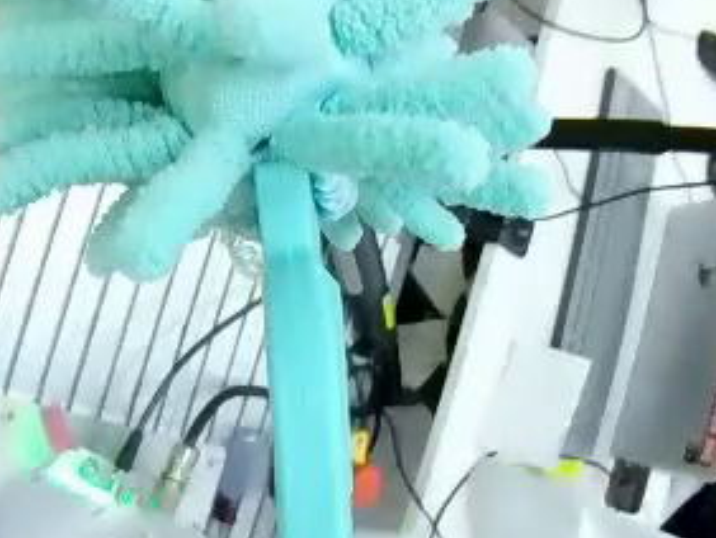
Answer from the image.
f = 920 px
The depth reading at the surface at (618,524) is 67.1 cm.
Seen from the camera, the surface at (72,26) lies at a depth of 11.8 cm.
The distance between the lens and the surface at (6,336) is 66.2 cm.
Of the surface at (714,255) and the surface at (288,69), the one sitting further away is the surface at (714,255).
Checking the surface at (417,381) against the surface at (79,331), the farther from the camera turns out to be the surface at (417,381).
